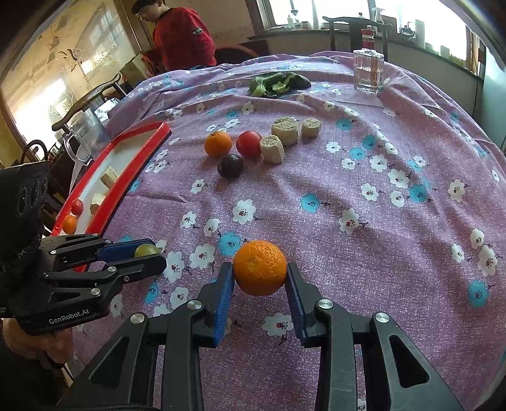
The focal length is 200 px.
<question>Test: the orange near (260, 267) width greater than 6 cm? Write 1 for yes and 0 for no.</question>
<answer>0</answer>
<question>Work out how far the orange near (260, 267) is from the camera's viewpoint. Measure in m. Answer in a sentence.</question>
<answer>The orange near (260, 267) is at a depth of 0.107 m.</answer>
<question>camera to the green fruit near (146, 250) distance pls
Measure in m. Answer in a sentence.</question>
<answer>From the viewpoint of this photo, the green fruit near (146, 250) is 0.150 m away.</answer>
